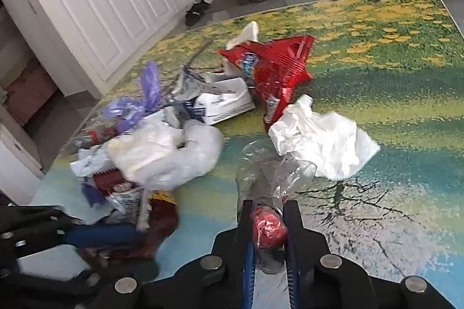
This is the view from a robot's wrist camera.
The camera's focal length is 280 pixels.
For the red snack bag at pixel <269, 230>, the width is 12 millimeters.
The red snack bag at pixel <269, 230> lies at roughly 99 millimeters from the camera.
